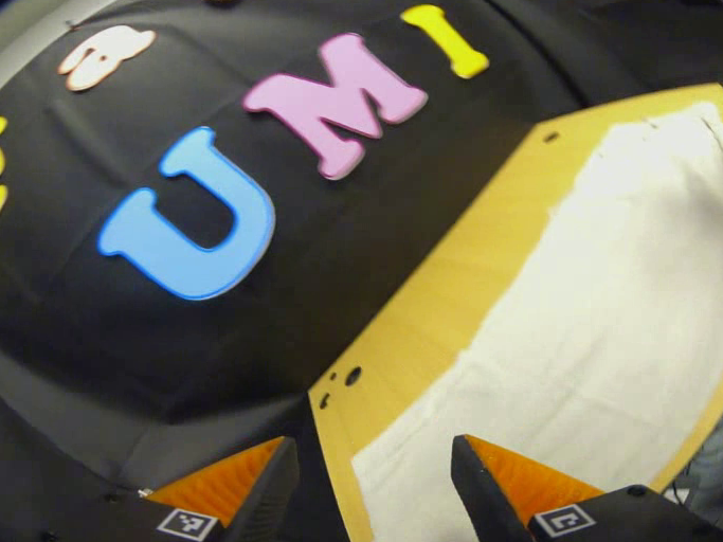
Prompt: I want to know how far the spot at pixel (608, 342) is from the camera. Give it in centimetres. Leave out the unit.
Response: 30.1

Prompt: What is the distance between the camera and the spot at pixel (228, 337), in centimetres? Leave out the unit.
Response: 66.7

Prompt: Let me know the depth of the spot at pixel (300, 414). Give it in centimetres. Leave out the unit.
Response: 75.5

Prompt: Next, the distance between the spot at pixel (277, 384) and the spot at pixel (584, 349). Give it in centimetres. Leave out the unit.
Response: 63.9

